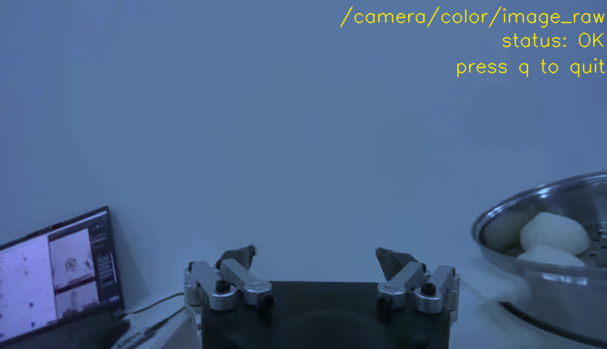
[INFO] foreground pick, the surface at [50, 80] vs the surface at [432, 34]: surface at [432, 34]
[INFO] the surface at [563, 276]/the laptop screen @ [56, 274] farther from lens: laptop screen @ [56, 274]
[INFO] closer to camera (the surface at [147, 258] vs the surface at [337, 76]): surface at [337, 76]
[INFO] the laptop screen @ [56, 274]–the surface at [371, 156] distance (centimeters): 84.9
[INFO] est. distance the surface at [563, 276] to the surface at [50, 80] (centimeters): 110.4
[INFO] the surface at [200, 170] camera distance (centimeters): 76.7
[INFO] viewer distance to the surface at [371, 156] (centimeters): 70.0
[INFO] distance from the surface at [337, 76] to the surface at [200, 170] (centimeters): 39.6
